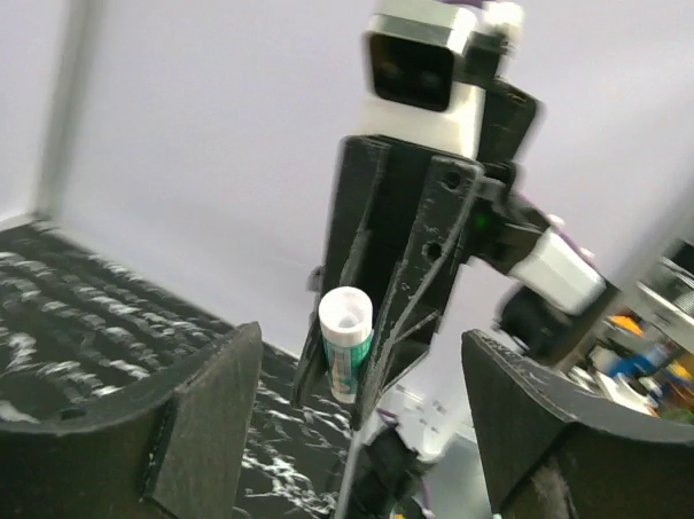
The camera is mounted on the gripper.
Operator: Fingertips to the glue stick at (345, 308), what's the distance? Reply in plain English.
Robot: About 1.8 cm from the glue stick.
